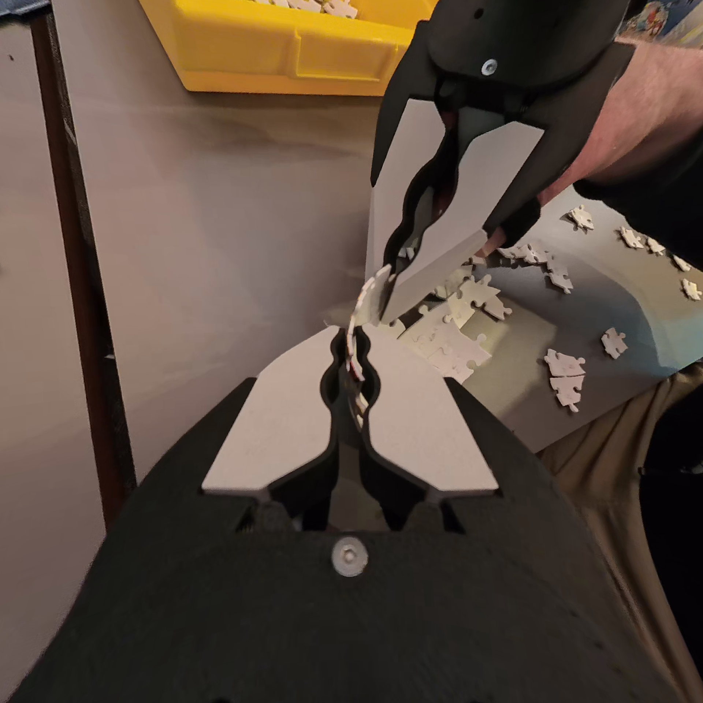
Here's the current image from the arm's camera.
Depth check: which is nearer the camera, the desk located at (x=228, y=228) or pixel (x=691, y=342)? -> Pretty sure it's the desk located at (x=228, y=228).
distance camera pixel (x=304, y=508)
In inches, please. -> Roughly 2.8 in from the viewpoint.
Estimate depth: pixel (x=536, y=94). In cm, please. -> Around 11.8 cm.
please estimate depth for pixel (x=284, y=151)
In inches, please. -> Roughly 7.9 in.
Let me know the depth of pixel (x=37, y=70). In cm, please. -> Estimated at 16.4 cm.
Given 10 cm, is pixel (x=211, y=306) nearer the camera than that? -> Nope
